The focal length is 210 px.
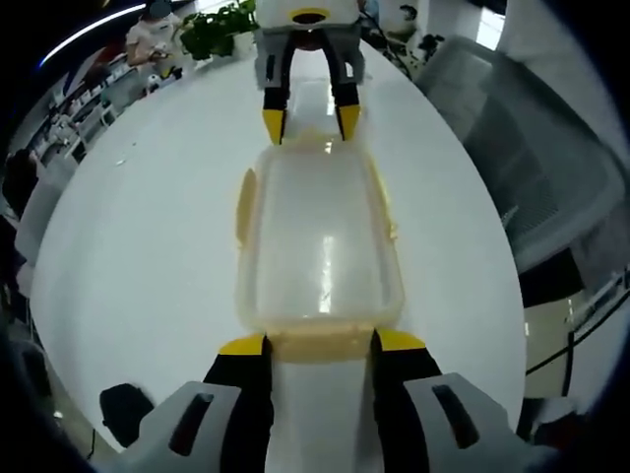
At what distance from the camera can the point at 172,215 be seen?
0.575 feet

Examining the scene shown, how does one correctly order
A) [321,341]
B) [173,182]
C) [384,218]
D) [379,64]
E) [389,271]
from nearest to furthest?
1. [321,341]
2. [389,271]
3. [384,218]
4. [173,182]
5. [379,64]

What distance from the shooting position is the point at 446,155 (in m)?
0.209

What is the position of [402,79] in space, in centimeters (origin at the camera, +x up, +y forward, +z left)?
(35.8, 34.6, -18.4)

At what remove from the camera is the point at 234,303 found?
136 mm

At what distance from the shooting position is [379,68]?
382 mm

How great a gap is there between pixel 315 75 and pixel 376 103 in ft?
0.591

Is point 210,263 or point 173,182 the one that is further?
point 173,182

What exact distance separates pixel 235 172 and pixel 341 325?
175mm

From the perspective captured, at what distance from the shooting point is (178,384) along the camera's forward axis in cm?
10.2

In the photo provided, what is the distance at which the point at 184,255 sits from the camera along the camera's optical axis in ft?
0.505

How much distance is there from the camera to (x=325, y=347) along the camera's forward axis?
0.114 m

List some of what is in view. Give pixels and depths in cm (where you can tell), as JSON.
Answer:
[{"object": "green plant", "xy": [217, 30]}, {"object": "grey mesh chair", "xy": [533, 138]}, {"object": "white table", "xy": [149, 246], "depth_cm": 15.9}, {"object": "clear plastic container", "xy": [320, 246]}]

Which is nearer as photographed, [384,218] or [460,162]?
[384,218]

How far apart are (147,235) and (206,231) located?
8.4cm

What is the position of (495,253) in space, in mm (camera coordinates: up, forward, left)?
(-15, 146, -166)

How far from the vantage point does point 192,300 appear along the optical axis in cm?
13.6

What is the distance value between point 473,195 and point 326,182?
16.1cm
